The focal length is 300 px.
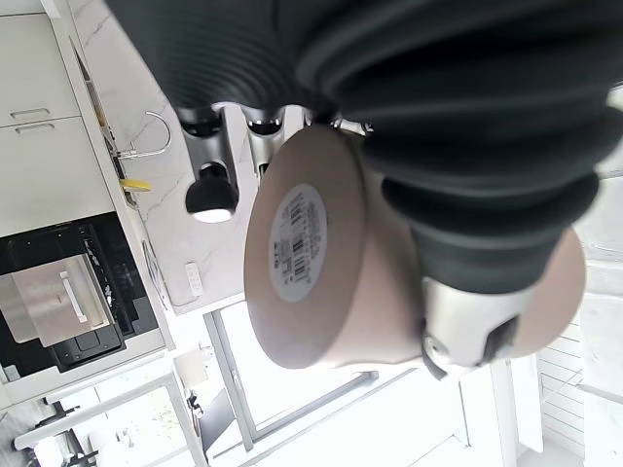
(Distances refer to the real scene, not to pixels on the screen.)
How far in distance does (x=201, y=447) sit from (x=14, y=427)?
81.8 centimetres

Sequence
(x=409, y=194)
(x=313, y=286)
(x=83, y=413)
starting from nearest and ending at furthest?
1. (x=409, y=194)
2. (x=313, y=286)
3. (x=83, y=413)

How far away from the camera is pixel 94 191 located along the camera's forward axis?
4.181 feet

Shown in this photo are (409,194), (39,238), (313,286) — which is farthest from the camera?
(39,238)

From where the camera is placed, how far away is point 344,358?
0.086 metres

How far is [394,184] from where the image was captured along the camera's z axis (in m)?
0.070

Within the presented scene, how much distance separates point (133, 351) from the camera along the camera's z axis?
4.522ft

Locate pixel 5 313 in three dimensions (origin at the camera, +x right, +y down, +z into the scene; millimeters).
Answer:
(-1195, 255, 1141)

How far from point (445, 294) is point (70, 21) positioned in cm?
198.7

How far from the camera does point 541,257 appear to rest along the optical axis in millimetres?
62

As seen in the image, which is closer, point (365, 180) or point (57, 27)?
point (365, 180)

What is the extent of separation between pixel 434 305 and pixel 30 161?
64.36 inches

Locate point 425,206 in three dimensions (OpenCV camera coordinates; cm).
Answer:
(2.2, -0.9, 6.2)

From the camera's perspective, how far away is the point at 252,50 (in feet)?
0.225

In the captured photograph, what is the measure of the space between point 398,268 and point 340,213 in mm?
23

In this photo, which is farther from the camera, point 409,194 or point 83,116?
point 83,116

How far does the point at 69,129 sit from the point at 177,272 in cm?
94.2

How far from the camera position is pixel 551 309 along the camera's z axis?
0.110m

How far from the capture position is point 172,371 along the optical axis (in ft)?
4.908

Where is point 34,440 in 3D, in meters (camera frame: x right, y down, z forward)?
(-1.224, 0.838, 1.275)

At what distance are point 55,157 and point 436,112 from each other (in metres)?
1.616

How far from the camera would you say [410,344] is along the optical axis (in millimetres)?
91

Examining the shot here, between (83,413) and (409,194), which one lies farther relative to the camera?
(83,413)
